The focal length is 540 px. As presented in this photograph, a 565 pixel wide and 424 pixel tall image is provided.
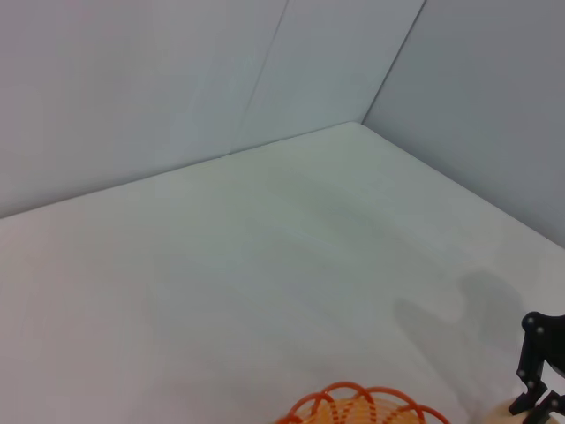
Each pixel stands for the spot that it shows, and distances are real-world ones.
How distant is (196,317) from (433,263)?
32.1 cm

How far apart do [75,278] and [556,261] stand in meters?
0.653

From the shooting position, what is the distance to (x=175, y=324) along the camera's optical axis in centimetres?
39.4

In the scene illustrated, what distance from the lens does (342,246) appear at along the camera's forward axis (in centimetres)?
57.3

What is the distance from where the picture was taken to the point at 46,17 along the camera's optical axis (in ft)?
1.121

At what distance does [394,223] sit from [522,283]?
174 millimetres

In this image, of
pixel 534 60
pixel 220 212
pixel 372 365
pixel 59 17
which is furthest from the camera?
pixel 534 60

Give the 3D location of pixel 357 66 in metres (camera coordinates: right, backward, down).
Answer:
(0.115, -0.764, -0.209)

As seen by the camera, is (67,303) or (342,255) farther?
(342,255)

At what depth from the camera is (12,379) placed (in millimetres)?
314

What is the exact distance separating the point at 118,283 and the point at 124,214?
8.7 centimetres

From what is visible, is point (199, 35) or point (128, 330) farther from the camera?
point (199, 35)

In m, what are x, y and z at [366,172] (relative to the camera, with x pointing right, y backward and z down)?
(0.127, -0.755, -0.059)

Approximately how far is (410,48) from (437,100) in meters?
0.093

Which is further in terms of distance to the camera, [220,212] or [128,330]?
[220,212]

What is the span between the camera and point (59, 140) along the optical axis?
412 mm

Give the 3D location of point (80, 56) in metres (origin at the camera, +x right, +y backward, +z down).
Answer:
(-0.137, -0.380, -0.111)

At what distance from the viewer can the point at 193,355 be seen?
1.243ft

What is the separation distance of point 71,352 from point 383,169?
1.811ft

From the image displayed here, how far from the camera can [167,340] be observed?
38.0 centimetres

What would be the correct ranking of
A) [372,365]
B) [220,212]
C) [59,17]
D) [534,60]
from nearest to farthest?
[59,17]
[372,365]
[220,212]
[534,60]

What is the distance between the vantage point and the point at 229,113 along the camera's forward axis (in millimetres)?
575

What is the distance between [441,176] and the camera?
85.6 cm
